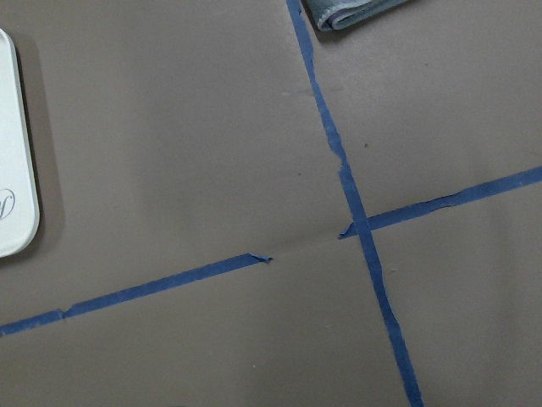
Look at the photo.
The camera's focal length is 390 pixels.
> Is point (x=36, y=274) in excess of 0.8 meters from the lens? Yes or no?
no
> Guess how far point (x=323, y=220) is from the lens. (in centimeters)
around 30.0 centimeters
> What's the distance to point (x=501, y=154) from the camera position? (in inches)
around 10.9 inches
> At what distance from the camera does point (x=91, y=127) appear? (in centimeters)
around 34.8 centimeters
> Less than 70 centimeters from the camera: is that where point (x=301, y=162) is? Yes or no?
yes
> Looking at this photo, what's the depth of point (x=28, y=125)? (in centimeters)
around 36.3 centimeters
